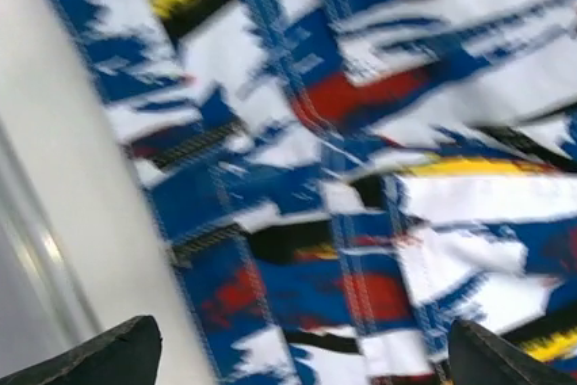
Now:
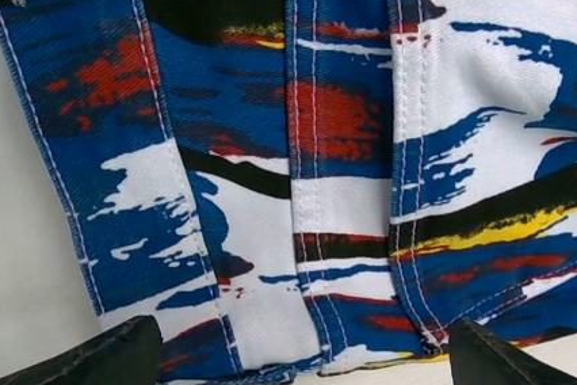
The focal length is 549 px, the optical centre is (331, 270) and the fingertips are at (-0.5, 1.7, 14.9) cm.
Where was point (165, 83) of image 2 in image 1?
[268, 291]
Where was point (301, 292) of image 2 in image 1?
out of view
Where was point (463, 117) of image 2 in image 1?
[464, 282]
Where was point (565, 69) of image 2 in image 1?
[530, 243]
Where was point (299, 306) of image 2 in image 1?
out of view
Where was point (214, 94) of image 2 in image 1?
[299, 293]
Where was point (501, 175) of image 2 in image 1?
[513, 315]
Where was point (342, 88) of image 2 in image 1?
[379, 276]
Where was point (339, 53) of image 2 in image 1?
[373, 255]
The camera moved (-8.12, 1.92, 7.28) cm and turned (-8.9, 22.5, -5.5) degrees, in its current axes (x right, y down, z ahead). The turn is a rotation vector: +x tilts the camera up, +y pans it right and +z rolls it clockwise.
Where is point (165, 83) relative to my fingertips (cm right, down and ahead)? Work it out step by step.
In image 1: (268, 291)
Lens distortion: small
Without the rotation = (268, 291) rotated by (8.9, -22.5, 5.5) degrees = (27, 183)
Parallax in x = 27 - 165 = -138 px
Pixels from centre = 27 - 331 = -304 px
Depth = (focal length * move right - pixels from centre * move ahead) / parallax = (549 * (-8.12) - (-304) * 7.28) / (-138) = (-4457.88 - (-2213.12)) / (-138) = -2244.76 / (-138) = 16.3 cm
Right of the camera = (x - centre x) * depth / focal length = (165 - 331) * 16.3 / 549 = -4.9 cm
Down from the camera = (y - centre y) * depth / focal length = (83 - 270) * 16.3 / 549 = -5.6 cm
Offset = (right, down, depth) - fingertips = (-4.9, -5.6, 16.3) - (-0.5, 1.7, 14.9) = (-4.4, -7.3, 1.4) cm
Between the fingers? no
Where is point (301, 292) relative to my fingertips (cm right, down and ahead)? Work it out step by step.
In image 1: out of view, so can't triangulate
Estimated depth ~ 19.9 cm
Right of the camera = (x - centre x) * depth / focal length = (301 - 331) * 19.9 / 549 = -1.1 cm
Down from the camera = (y - centre y) * depth / focal length = (292 - 270) * 19.9 / 549 = 0.8 cm
Offset = (right, down, depth) - fingertips = (-1.1, 0.8, 19.9) - (-0.5, 1.7, 14.9) = (-0.6, -0.9, 5.0) cm
Between the fingers? no
